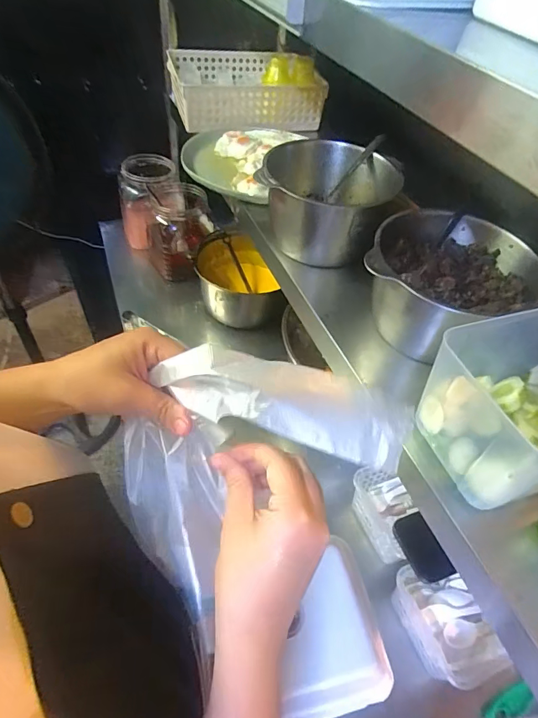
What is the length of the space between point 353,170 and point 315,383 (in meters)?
0.409

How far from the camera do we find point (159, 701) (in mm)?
275

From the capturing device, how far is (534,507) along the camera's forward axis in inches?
14.47

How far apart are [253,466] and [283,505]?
0.186 feet

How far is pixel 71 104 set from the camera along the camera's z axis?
3.236 feet

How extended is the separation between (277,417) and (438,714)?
0.493m

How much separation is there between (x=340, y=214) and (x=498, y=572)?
1.281ft

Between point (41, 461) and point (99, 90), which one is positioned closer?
point (41, 461)

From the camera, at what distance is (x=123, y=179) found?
93.8 cm

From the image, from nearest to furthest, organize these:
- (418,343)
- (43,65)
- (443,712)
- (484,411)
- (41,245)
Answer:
(484,411)
(418,343)
(443,712)
(43,65)
(41,245)

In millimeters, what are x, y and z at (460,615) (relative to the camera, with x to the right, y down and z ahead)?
(239, 319, 538)

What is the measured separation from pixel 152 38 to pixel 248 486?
36.44 inches

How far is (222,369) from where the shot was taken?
0.292m

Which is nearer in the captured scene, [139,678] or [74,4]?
[139,678]

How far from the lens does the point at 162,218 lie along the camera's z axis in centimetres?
88.2

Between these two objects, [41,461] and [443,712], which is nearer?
[41,461]

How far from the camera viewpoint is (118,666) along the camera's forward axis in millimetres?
268

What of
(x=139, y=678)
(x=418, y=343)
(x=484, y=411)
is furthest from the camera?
(x=418, y=343)

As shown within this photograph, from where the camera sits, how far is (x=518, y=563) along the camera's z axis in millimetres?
365

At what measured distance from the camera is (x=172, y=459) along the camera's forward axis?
1.035 feet

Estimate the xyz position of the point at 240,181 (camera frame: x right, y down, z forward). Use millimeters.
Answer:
(-45, -277, 677)

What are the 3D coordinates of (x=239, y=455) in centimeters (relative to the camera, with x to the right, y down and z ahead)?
(-2.0, 6.7, 30.1)

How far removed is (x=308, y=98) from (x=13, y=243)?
87.4 cm
